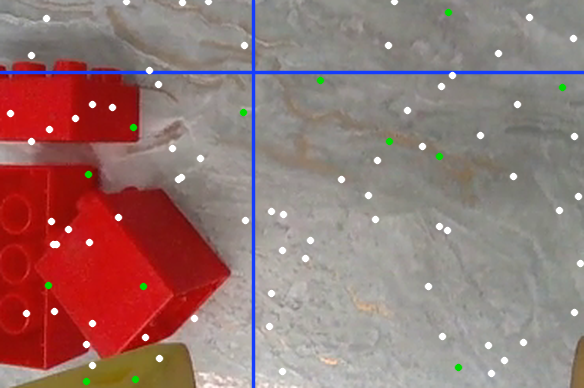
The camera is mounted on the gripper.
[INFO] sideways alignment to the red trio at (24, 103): Left by 11 cm.
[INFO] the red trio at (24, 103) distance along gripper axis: 10 cm.
